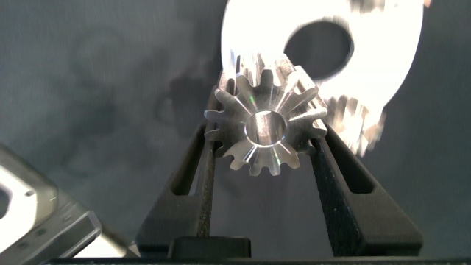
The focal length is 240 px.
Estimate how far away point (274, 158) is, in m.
0.10
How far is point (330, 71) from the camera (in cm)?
18.2
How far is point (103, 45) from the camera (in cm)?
17.6
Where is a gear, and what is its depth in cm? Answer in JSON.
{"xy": [268, 121], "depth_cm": 9.7}
